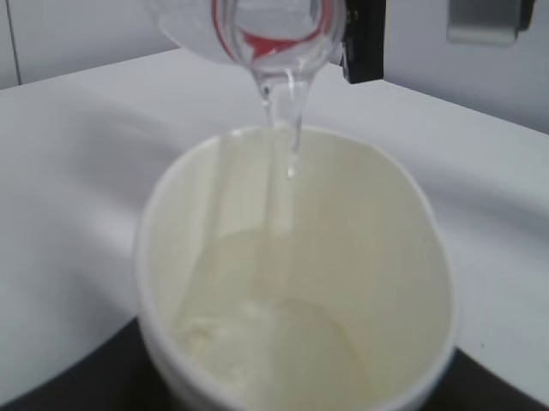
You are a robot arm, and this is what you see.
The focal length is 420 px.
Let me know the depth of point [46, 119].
Roughly 0.345 m.
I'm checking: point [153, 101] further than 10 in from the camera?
Yes.
